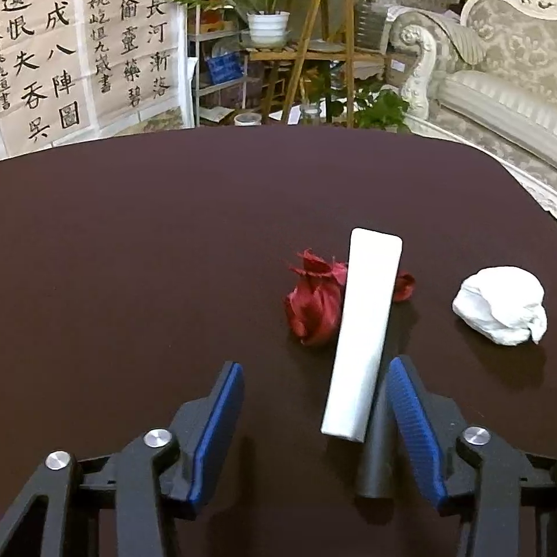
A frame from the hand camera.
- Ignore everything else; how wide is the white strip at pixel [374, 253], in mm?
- 17 mm
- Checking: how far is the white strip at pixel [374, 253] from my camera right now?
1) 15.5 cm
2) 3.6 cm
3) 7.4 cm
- 1
